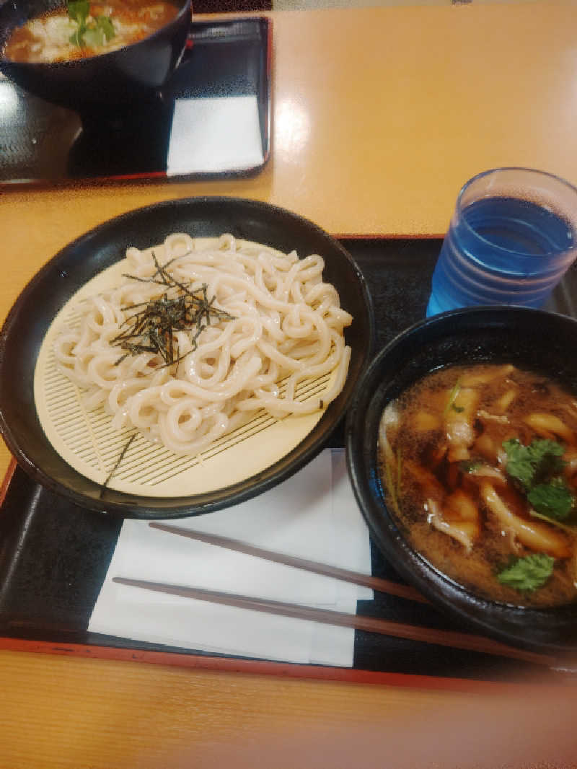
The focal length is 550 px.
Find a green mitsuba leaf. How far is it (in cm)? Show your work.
Position in the image: (528, 572)
Edge pixels: (500, 582), (554, 562)
Size in pixels = √((554 − 500)² + (582 − 562)²) = 58 px
Physical size ≈ 2.5 cm
Depth = focal length × physical size / size in pixels = 550 × 2.5 / 58 = 23.7 cm
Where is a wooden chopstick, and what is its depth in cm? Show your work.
Position in the image: (346, 620)
Edge pixels: (112, 580), (555, 660)
Size in pixels = √((555 − 112)² + (660 − 580)²) = 450 px
Physical size ≈ 21.7 cm
Depth = focal length × physical size / size in pixels = 550 × 21.7 / 450 = 26.5 cm
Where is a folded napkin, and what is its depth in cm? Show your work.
Position in the image: (260, 524)
Edge pixels: (91, 618), (368, 537)
Size in pixels = √((368 − 91)² + (618 − 537)²) = 289 px
Physical size ≈ 15.2 cm
Depth = focal length × physical size / size in pixels = 550 × 15.2 / 289 = 28.9 cm
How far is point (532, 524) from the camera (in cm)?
25.3
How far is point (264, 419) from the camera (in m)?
0.334
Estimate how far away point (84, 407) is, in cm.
34.5
